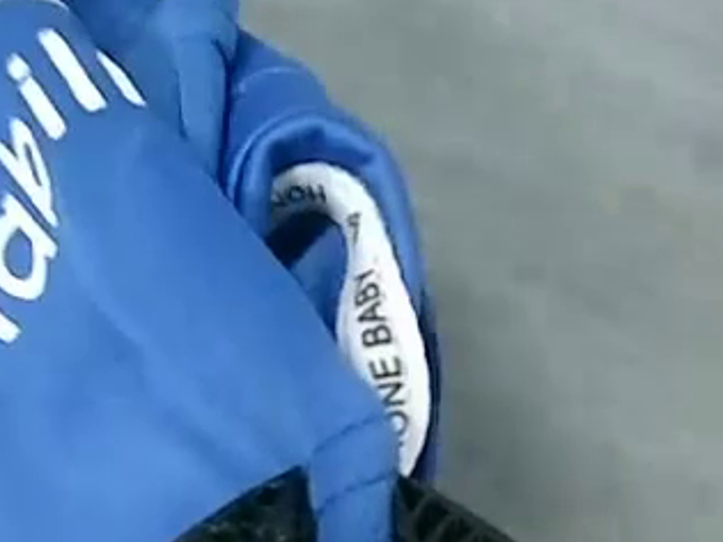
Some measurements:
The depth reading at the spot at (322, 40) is twenty-five centimetres.
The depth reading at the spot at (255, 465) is fourteen centimetres.
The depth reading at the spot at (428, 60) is twenty-six centimetres.
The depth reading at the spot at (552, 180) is twenty-six centimetres.
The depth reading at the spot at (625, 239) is twenty-six centimetres.
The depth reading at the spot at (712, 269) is twenty-six centimetres.
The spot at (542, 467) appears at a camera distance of twenty-five centimetres.
